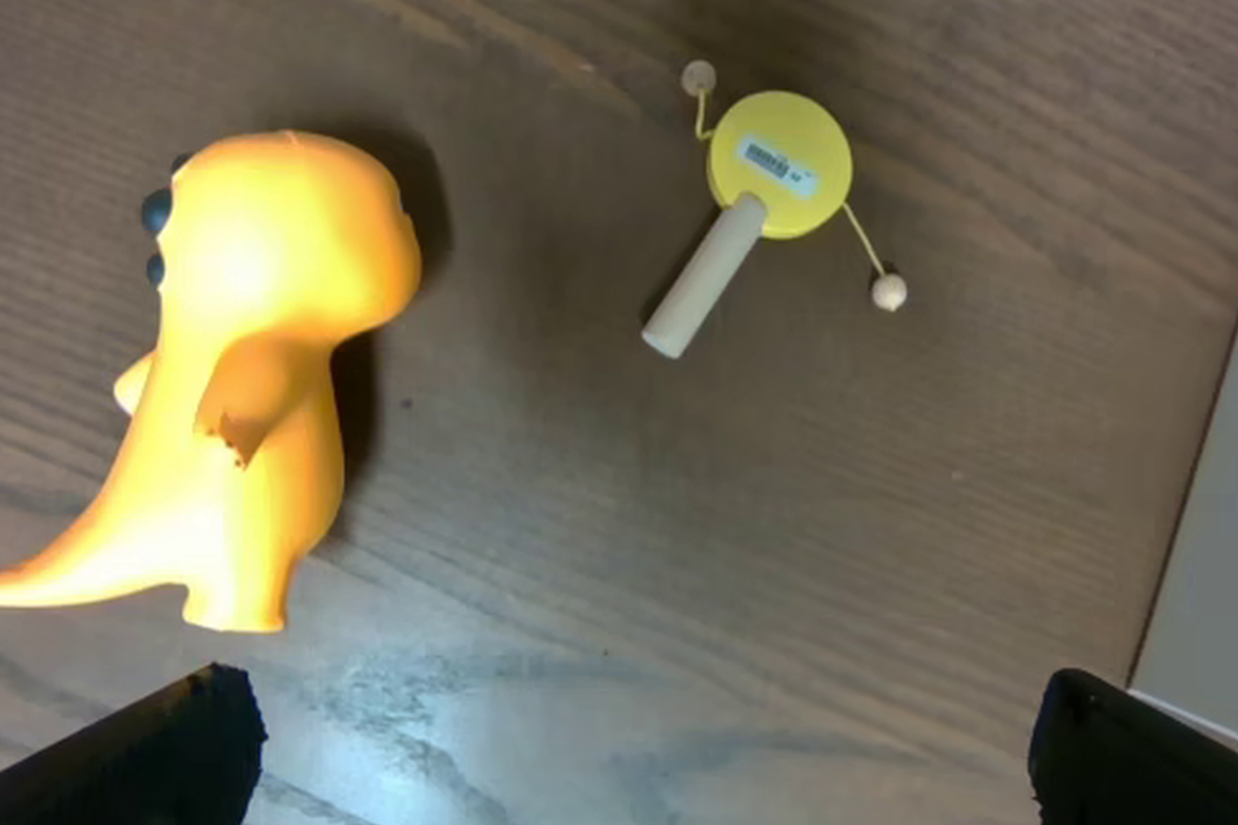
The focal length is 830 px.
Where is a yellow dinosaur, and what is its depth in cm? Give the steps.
Position in the image: (287, 261)
Edge pixels: (134, 591), (340, 143)
Size in pixels = √((340 − 134)² + (591 − 143)²) = 493 px
Real size ≈ 13.1 cm
Depth = focal length × real size ÷ size in pixels = 830 × 13.1 ÷ 493 = 22.1 cm
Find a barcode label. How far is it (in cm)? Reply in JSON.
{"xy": [760, 155], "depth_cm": 27.7}
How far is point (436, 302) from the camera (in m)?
0.28
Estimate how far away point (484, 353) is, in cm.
27.7
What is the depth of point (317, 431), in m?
0.23
